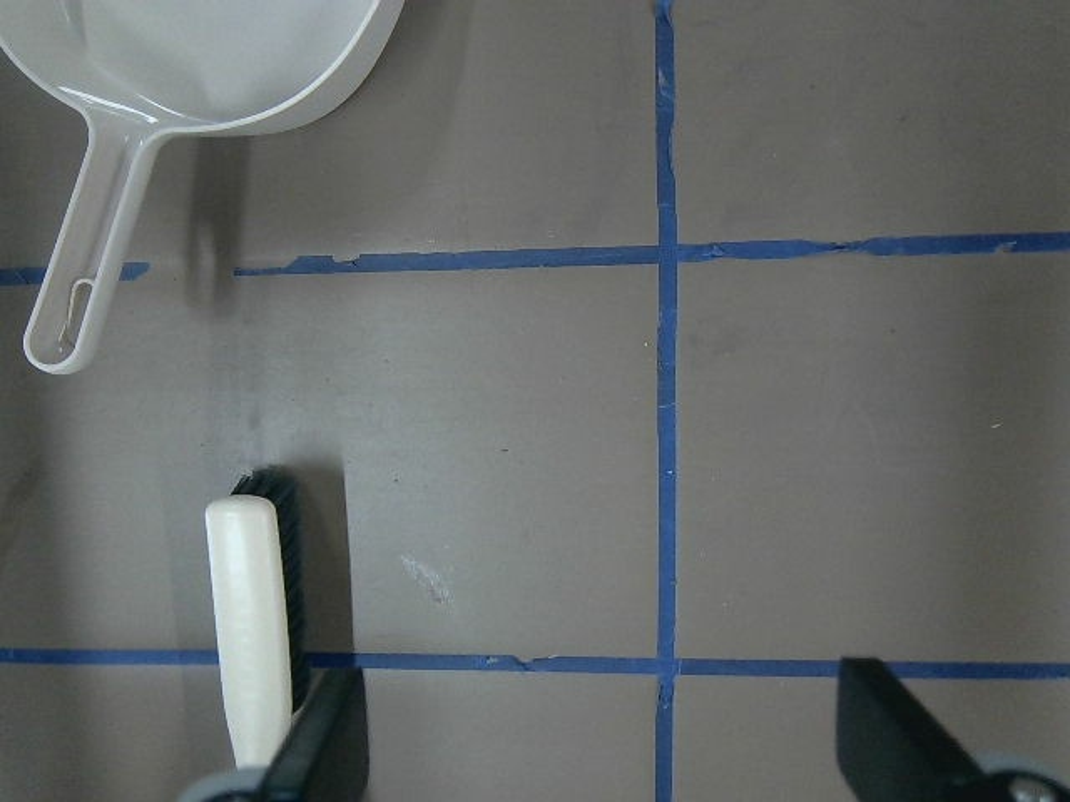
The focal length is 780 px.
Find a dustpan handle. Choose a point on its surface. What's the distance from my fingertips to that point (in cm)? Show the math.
Where the fingertips would meet: pixel (595, 680), depth ~ 16.0 cm
Dustpan handle: pixel (64, 329), depth ~ 38.4 cm
Forward = object depth - fingertip depth = 38.4 - 16.0 = 22.4 cm
Right of the fingertips ~ -24.7 cm
Down from the fingertips ~ -9.3 cm
Total distance = sqrt(forward**2 + right**2 + down**2) = sqrt(22.4**2 + (-24.7)**2 + (-9.3)**2) = 34.6 cm
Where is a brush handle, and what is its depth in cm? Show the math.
Pixel: (243, 527)
Opposite edges: (218, 633), (286, 626)
Span in pixels = sqrt((286 - 218)**2 + (633 - 626)**2) = 68 px
Actual span ~ 3.6 cm
Depth = focal length * actual span / span in pixels = 780 * 3.6 / 68 = 41.3 cm
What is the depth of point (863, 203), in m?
0.418
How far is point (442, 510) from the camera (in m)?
0.460
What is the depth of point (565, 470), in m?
0.451
